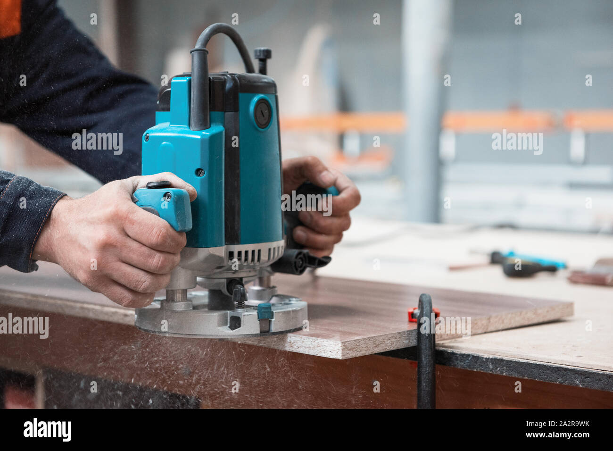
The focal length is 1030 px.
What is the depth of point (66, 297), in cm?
115.0
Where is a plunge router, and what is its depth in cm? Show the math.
Location: (226, 202)
Opposite edges: (211, 26), (231, 335)
Apparent size = sqrt((231 - 211)^2 + (335 - 26)^2) = 310 px
Real size ≈ 30.0 cm
Distance = focal length * real size / apparent size = 1030 * 30.0 / 310 = 99.7 cm
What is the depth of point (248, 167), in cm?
101.3
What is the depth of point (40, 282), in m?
1.136
